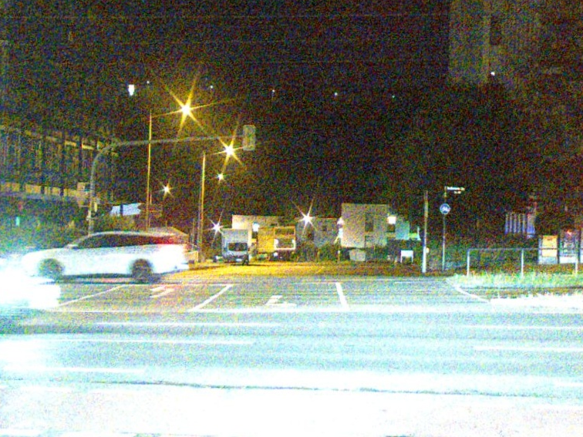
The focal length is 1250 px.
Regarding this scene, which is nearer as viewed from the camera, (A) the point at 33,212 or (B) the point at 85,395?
(B) the point at 85,395

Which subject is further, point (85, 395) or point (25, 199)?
point (25, 199)

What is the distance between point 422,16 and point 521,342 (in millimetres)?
14696

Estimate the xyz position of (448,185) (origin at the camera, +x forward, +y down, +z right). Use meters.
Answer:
(58.45, -1.49, 7.40)

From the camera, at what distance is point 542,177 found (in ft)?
176

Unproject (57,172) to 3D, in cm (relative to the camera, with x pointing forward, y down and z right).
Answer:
(6980, -239, -1273)

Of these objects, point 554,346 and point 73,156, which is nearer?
point 554,346

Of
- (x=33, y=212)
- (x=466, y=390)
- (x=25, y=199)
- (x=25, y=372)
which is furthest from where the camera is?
(x=33, y=212)

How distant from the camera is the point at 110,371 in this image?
1381 centimetres

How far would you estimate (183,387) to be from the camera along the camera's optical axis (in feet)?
40.9

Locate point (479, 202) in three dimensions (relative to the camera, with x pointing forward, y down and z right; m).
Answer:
(58.73, -0.73, 8.91)

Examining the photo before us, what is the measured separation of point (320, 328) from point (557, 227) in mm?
42625

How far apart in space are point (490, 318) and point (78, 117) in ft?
181

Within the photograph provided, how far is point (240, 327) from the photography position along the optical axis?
1984cm

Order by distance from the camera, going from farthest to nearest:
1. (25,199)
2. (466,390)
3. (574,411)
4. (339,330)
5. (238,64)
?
(25,199) → (238,64) → (339,330) → (466,390) → (574,411)

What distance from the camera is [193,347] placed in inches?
652

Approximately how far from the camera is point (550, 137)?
54927 mm

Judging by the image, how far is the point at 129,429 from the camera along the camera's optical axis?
9.74 m

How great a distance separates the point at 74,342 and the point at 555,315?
8.81m

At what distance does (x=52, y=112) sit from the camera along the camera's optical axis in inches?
2697

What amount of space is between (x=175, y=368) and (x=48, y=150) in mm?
52258

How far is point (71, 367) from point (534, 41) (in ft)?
170

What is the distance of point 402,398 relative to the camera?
38.8ft
